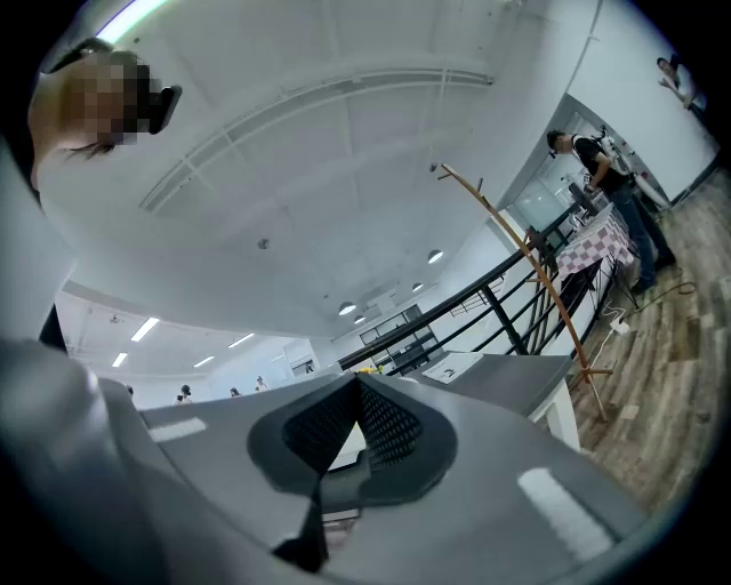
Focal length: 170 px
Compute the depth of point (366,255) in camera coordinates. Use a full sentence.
The estimated depth of point (366,255) from the camera is 489.4 cm.
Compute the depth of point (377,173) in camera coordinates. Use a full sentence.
The estimated depth of point (377,173) from the camera is 285.1 cm.
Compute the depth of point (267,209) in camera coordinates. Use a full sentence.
The estimated depth of point (267,209) from the camera is 248.0 cm.
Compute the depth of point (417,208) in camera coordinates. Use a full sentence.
The estimated depth of point (417,208) from the camera is 412.4 cm.
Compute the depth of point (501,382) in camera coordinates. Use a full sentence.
The estimated depth of point (501,382) from the camera is 33.3 cm.
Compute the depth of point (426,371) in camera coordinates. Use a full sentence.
The estimated depth of point (426,371) from the camera is 76.1 cm.
